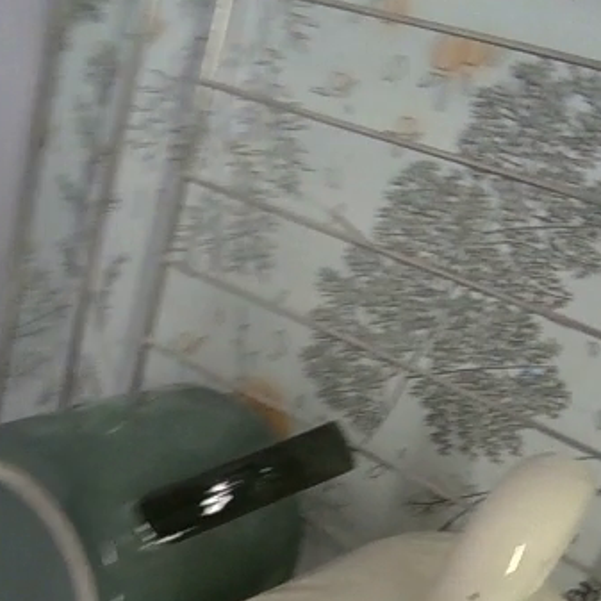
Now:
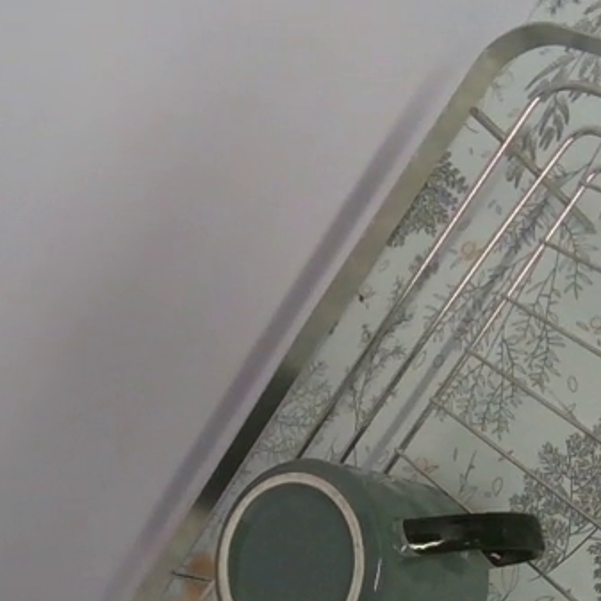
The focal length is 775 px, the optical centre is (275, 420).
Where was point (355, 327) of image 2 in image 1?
[52, 182]
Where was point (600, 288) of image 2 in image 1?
[329, 28]
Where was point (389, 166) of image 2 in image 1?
out of view
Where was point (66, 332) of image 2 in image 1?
out of view
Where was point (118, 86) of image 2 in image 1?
out of view
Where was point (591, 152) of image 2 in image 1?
out of view
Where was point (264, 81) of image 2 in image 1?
out of view
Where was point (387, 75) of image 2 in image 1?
out of view
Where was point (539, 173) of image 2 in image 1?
out of view
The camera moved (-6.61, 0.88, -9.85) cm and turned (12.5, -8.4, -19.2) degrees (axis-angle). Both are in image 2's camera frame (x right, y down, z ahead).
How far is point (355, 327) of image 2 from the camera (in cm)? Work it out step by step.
In image 1: (52, 182)
Lens distortion: small
Corrected for the turn = (52, 182) rotated by (-12.5, 8.4, 19.2) degrees = (233, 322)
Shift in x = 233 - 355 = -122 px
Pixels from centre = 233 - 275 = -42 px
Depth = (focal length * move right - pixels from centre * move ahead) / shift = (775 * (-6.61) - (-42) * (-9.85)) / (-122) = (-5122.75 - 413.7) / (-122) = -5536.45 / (-122) = 45.4 cm
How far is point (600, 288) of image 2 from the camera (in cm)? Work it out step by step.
In image 1: (329, 28)
Lens distortion: small
Corrected for the turn = (329, 28) rotated by (-12.5, 8.4, 19.2) degrees = (529, 266)
Shift in x = 529 - 600 = -71 px
Pixels from centre = 529 - 275 = 254 px
Depth = (focal length * move right - pixels from centre * move ahead) / shift = (775 * (-6.61) - 254 * (-9.85)) / (-71) = (-5122.75 - (-2501.9)) / (-71) = -2620.85 / (-71) = 36.9 cm
